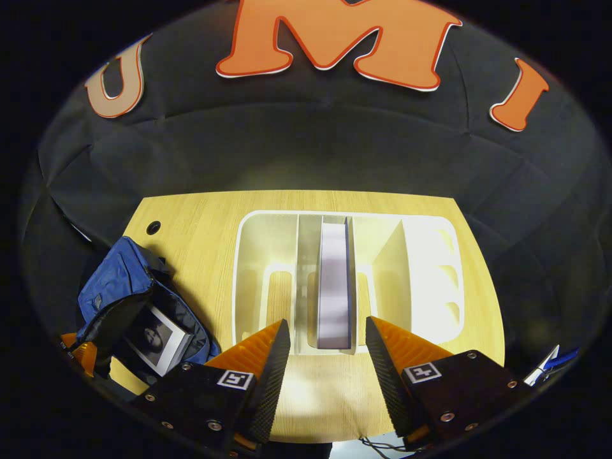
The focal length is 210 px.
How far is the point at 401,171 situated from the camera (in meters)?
0.46

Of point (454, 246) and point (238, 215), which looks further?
point (238, 215)

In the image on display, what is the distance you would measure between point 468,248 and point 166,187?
0.91 meters

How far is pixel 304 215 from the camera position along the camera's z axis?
29.5 cm

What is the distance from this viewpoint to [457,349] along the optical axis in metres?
0.29

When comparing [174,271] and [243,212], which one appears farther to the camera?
[243,212]

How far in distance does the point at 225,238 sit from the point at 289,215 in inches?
9.91

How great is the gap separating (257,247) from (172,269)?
0.858 ft

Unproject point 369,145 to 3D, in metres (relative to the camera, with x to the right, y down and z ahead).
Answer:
(0.131, -0.203, 0.383)

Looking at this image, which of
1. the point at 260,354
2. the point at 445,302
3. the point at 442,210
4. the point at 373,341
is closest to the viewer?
the point at 260,354

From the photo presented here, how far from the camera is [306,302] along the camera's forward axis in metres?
0.37

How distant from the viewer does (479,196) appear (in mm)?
496

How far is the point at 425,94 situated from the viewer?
0.747 feet

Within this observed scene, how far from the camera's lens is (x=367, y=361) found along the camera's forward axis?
0.994 feet

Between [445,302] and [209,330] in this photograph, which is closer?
[445,302]

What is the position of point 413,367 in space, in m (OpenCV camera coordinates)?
(0.046, 0.068, 0.060)

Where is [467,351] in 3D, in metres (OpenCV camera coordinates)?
(0.078, 0.067, 0.057)

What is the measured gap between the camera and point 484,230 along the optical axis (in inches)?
24.28

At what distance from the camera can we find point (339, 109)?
0.982ft

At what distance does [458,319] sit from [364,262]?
0.781ft

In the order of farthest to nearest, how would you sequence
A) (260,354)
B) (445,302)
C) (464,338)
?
(464,338) > (445,302) > (260,354)

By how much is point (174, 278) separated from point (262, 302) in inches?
9.08

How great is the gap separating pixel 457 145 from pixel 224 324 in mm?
656
